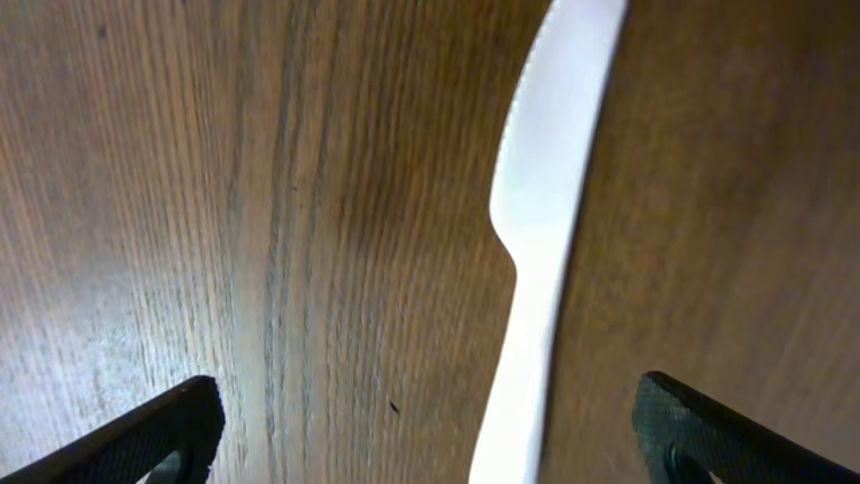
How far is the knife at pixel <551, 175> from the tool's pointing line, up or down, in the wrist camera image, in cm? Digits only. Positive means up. +3.8
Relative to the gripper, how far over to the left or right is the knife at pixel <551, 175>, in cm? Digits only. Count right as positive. +3.2
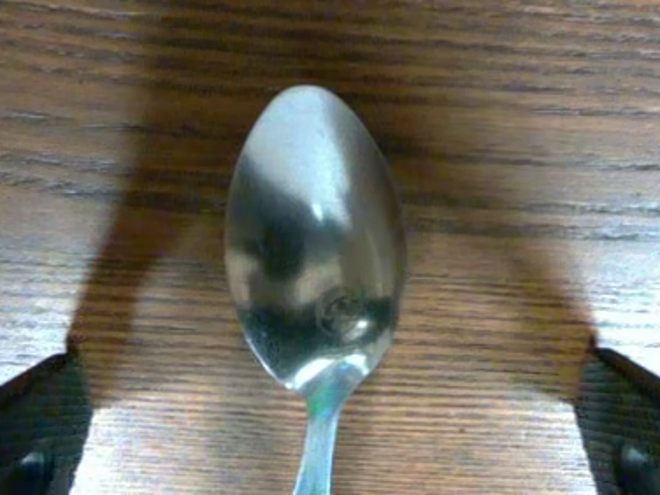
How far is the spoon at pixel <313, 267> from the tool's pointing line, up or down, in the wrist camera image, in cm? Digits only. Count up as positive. +2.8
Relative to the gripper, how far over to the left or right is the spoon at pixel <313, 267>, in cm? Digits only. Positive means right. -0.2
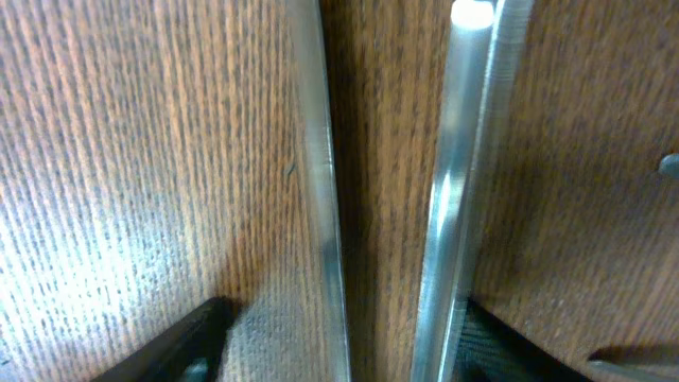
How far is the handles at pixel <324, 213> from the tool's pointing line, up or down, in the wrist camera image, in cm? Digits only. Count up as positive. +3.0
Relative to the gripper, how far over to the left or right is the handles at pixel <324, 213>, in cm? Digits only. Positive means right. -0.3
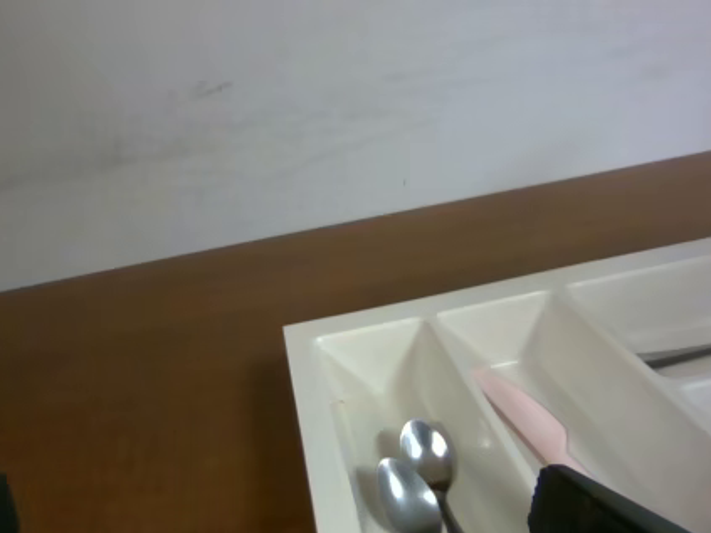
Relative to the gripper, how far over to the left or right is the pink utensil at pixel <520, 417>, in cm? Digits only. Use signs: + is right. +14.1
